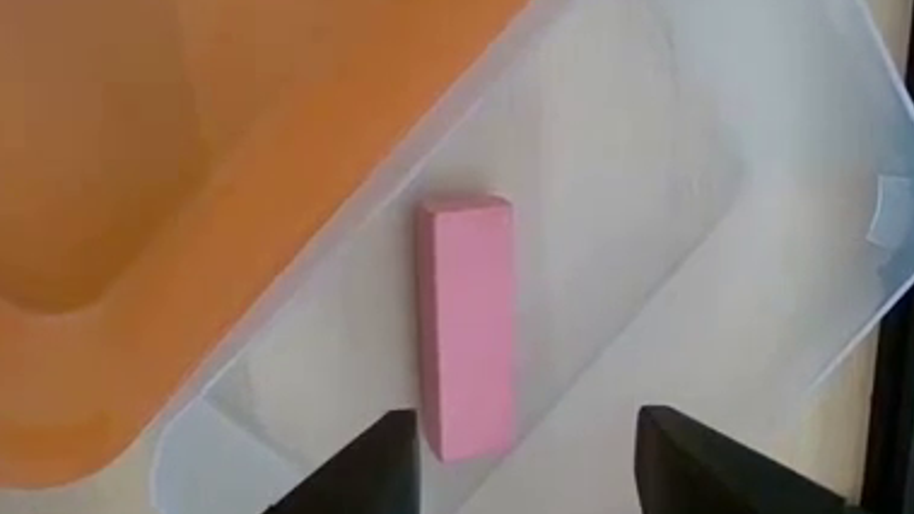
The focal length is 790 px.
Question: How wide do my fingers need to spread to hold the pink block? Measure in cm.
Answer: 2.7 centimeters

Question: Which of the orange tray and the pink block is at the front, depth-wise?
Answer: The orange tray

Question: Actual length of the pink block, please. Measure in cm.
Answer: 7.8 centimeters

